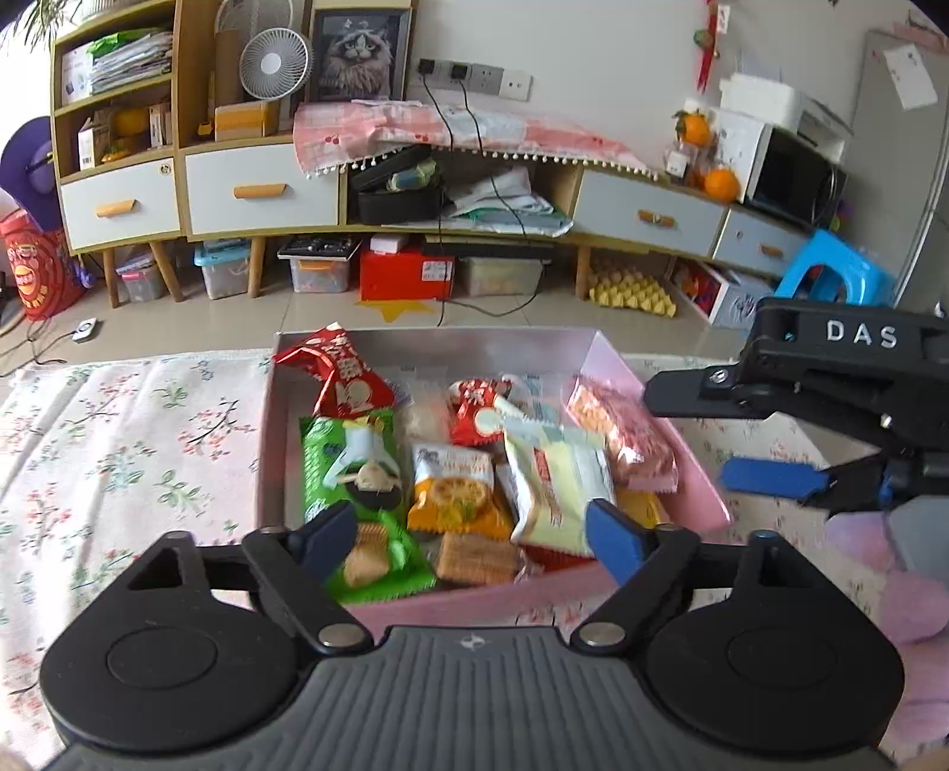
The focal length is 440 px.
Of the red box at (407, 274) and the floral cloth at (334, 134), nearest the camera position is the floral cloth.
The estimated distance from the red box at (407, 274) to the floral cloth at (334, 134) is 370 millimetres.
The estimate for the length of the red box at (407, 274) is 220 millimetres.
